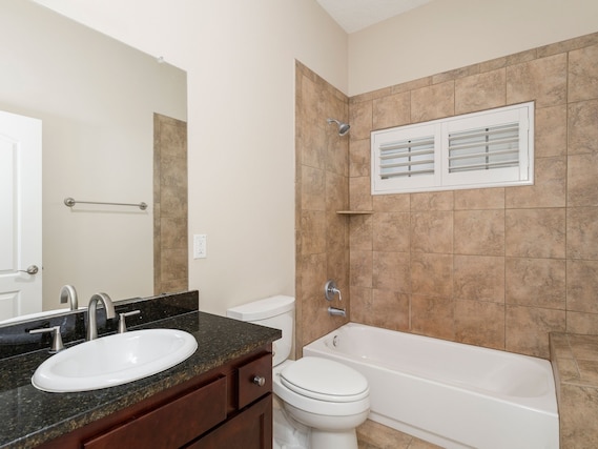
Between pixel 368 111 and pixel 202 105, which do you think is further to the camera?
pixel 368 111

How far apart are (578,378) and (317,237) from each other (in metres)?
1.62

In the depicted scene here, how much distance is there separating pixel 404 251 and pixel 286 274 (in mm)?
1011

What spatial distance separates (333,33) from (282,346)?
2.45 m

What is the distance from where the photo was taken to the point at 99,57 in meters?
1.26

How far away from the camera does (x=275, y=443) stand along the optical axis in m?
1.71

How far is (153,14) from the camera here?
4.66ft

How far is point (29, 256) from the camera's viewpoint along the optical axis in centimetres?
110

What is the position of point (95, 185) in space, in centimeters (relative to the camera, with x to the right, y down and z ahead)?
(-78, -15, 126)

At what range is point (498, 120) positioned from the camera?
7.04 ft

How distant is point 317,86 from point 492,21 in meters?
1.27

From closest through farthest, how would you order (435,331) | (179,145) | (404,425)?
1. (179,145)
2. (404,425)
3. (435,331)

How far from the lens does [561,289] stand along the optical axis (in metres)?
1.95

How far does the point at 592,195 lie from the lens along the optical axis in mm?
1856

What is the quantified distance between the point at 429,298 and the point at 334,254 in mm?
797

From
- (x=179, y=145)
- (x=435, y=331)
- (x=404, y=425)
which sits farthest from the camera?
(x=435, y=331)

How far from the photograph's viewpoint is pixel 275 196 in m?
2.07

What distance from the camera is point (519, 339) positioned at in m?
2.07

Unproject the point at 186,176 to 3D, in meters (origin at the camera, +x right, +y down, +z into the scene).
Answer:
(-0.53, -0.23, 1.54)

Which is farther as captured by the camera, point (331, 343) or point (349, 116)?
point (349, 116)

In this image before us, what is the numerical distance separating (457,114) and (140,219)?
2.19 meters

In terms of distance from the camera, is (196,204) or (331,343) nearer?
(196,204)

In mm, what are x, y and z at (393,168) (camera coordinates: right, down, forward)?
(783, -459, 2610)
